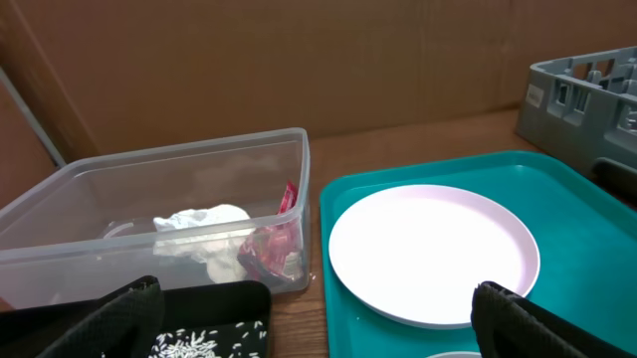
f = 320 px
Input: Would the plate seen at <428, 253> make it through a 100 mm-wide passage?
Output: No.
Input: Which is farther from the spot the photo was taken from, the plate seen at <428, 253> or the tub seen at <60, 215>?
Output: The tub sits farther back.
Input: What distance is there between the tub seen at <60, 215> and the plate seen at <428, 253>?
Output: Around 42.2 cm, point to point.
